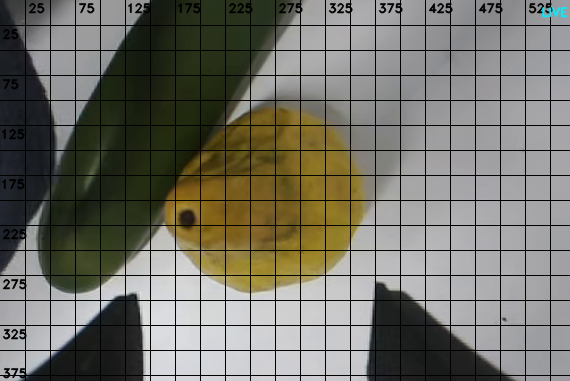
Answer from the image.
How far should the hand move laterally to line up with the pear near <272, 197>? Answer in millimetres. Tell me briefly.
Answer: Approximately 6 millimetres right.
